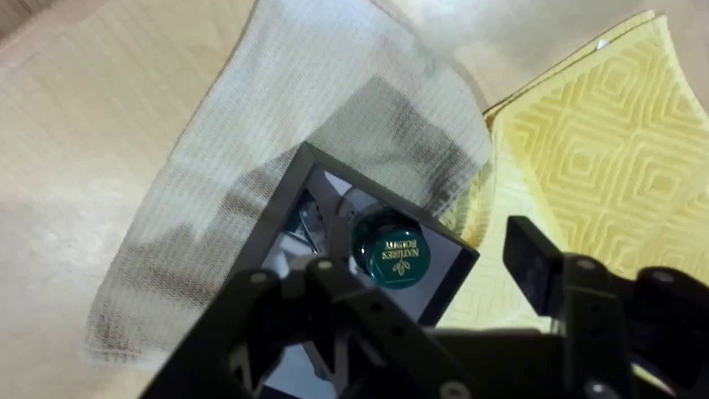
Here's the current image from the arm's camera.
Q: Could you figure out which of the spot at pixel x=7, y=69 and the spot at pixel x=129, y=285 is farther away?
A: spot at pixel x=129, y=285
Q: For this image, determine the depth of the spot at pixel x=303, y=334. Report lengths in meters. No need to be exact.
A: 0.12
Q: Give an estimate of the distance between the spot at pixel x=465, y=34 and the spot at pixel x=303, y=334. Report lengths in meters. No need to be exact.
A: 0.30
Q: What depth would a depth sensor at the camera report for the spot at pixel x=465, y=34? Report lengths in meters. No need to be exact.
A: 0.34
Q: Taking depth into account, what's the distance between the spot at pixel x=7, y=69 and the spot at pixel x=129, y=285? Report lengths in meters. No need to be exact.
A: 0.18
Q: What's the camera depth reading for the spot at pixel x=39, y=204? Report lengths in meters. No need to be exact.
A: 0.31
